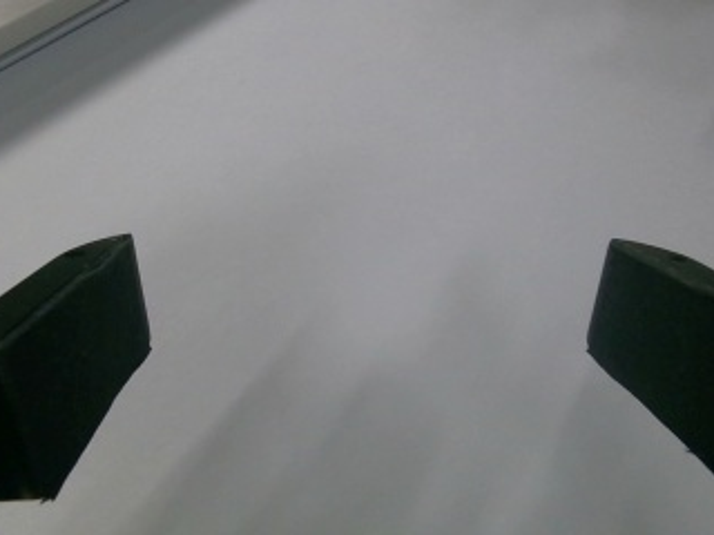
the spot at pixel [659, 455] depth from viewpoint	12.4 cm
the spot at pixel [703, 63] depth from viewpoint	21.5 cm
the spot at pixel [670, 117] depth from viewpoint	19.5 cm
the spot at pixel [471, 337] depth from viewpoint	14.0 cm
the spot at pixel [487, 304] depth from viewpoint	14.6 cm
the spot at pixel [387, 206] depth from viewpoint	16.5 cm
